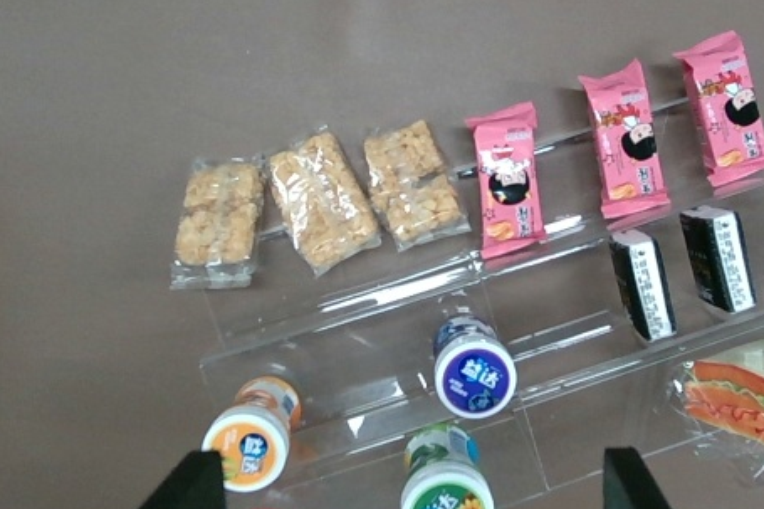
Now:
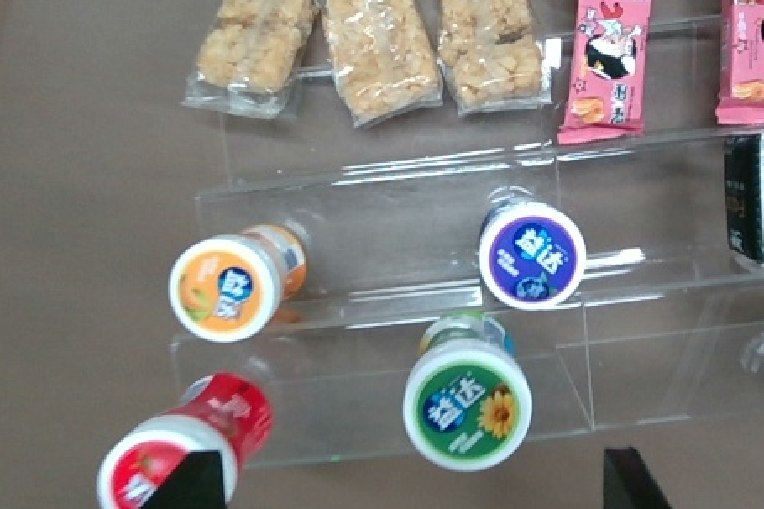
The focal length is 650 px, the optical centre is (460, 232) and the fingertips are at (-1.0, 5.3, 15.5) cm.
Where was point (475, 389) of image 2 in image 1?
[450, 501]
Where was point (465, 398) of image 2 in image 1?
out of view
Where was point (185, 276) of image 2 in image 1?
[213, 448]
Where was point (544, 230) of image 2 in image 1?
[481, 358]
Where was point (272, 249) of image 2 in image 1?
[274, 406]
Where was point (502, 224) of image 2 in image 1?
[449, 359]
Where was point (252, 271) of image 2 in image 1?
[265, 433]
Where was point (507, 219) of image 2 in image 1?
[452, 355]
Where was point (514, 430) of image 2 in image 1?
out of view
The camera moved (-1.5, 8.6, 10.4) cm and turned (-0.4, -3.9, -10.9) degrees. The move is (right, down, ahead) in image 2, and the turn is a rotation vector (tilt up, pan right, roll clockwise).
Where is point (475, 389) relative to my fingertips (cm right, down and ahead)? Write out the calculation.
Match in image 1: (450, 501)
Lens distortion: small
Without the rotation = (450, 501) rotated by (0.4, 3.9, 10.9) degrees = (444, 493)
Disparity in y = 493 - 389 = 104 px
Pixels from centre = 493 - 232 = 261 px
Depth = (focal length · move down - pixels from centre · move ahead) / disparity = (650 · 8.6 - 261 · 10.4) / 104 = (5590 - 2714.4) / 104 = 2875.6 / 104 = 27.6 cm
Right of the camera = (x - centre x) · depth / focal length = (475 - 460) · 27.6 / 650 = 0.6 cm
Down from the camera = (y - centre y) · depth / focal length = (389 - 232) · 27.6 / 650 = 6.7 cm
Offset = (right, down, depth) - fingertips = (0.6, 6.7, 27.6) - (-1.0, 5.3, 15.5) = (1.6, 1.4, 12.1) cm
Between the fingers? no
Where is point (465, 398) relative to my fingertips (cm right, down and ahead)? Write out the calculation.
Match in image 1: out of view, so can't triangulate
Depth by eye ≈ 27.5 cm
Right of the camera = (x - centre x) · depth / focal length = (465 - 460) · 27.5 / 650 = 0.2 cm
Down from the camera = (y - centre y) · depth / focal length = (398 - 232) · 27.5 / 650 = 7.0 cm
Offset = (right, down, depth) - fingertips = (0.2, 7.0, 27.5) - (-1.0, 5.3, 15.5) = (1.2, 1.7, 12.0) cm
Between the fingers? no
